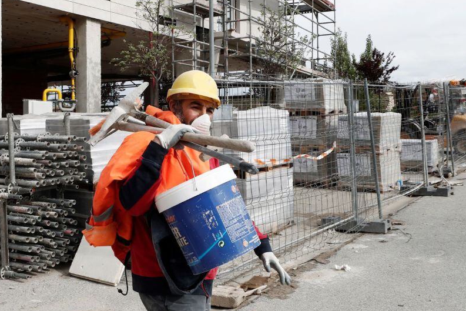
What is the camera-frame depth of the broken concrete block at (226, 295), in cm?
446.1
